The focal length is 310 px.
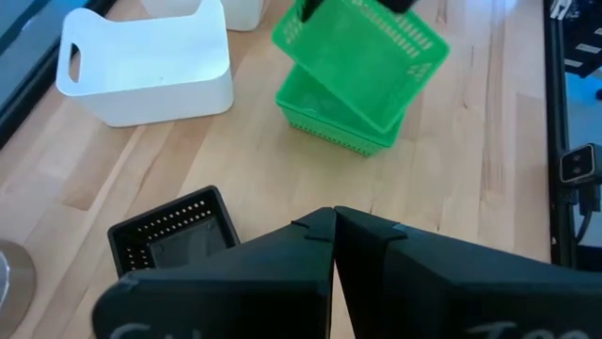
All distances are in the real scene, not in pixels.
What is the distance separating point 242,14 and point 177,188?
11.22 inches

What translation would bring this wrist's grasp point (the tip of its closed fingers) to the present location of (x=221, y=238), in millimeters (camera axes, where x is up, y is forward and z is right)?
(-58, 245, -106)

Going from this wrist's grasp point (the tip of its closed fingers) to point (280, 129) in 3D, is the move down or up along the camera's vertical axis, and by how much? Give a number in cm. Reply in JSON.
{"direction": "up", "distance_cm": 8.0}

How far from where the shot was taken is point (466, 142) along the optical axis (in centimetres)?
44.1

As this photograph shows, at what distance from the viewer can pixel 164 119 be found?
1.359 feet

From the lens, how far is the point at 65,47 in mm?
369

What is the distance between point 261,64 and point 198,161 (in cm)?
18.4

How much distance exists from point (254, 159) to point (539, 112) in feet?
1.470

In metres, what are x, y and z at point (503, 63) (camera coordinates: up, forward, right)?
(0.184, 0.509, 0.338)

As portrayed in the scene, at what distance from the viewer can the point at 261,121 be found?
1.419ft

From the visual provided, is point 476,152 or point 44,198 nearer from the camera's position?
point 44,198

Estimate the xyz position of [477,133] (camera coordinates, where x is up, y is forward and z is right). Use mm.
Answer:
(59, 450, 258)

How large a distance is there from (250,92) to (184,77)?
0.334 feet

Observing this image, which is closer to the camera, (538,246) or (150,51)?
(538,246)

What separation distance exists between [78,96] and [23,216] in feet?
0.527

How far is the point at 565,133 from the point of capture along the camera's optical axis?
45.2 centimetres

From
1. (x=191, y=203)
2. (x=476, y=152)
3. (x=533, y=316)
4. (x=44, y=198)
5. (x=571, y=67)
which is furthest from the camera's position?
(x=571, y=67)

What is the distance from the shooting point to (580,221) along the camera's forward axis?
0.390 meters

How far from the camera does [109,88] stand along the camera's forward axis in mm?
438

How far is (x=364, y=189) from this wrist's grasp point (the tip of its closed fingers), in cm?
30.0

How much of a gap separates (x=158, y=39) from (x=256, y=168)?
0.249 m

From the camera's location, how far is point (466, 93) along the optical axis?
1.567ft

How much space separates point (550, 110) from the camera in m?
0.474

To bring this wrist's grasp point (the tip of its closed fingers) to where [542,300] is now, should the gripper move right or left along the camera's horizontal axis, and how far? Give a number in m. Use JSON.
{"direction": "right", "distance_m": 0.017}

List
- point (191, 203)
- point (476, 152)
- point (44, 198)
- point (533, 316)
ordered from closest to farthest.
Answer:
point (533, 316)
point (191, 203)
point (44, 198)
point (476, 152)

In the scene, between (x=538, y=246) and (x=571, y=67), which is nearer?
(x=538, y=246)

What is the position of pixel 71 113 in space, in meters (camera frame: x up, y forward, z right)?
(0.082, 0.418, -0.323)
